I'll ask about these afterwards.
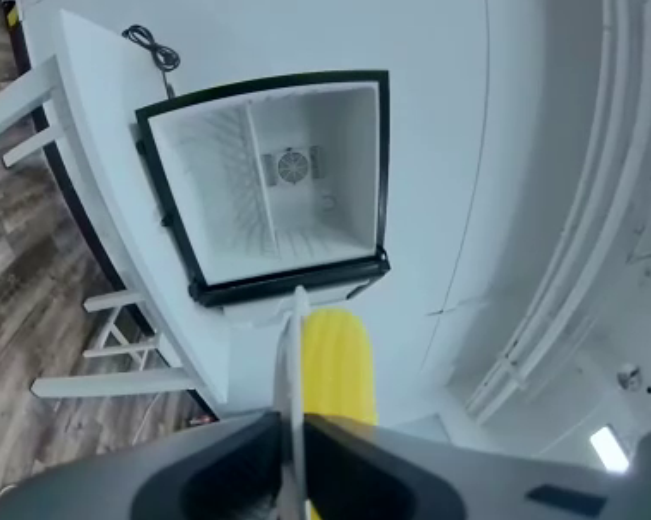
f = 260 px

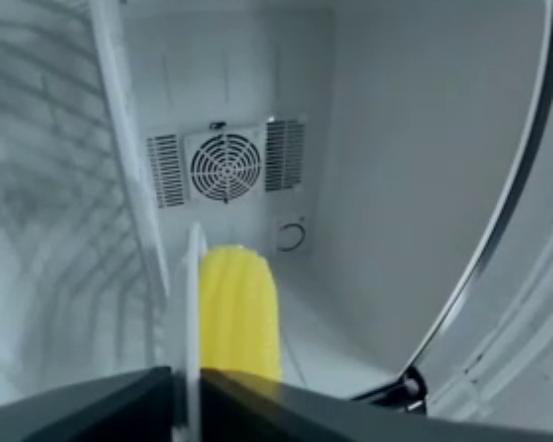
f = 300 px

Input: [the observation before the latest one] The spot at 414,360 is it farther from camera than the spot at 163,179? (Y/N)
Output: Y
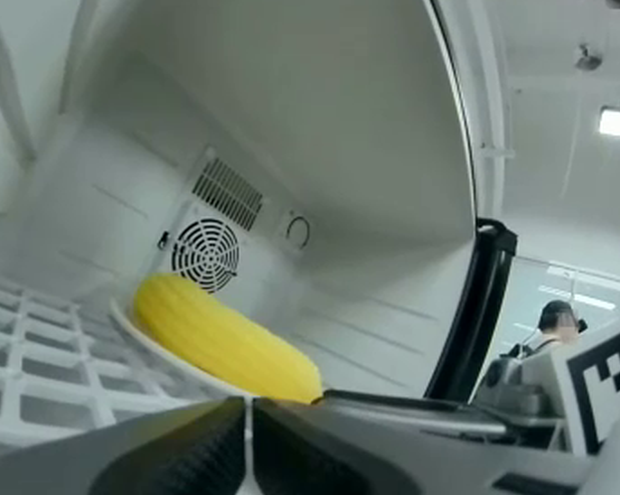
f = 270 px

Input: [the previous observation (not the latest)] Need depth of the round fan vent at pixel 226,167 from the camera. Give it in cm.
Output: 33.0 centimetres
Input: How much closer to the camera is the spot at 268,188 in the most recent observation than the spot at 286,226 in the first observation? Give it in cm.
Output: 44.7 centimetres
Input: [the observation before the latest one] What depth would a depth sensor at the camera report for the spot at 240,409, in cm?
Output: 8.2 centimetres
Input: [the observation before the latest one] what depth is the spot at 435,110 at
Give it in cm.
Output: 22.7 centimetres
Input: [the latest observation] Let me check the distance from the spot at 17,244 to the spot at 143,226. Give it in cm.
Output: 10.7 centimetres
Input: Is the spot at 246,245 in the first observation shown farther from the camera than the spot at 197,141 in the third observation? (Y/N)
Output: Y
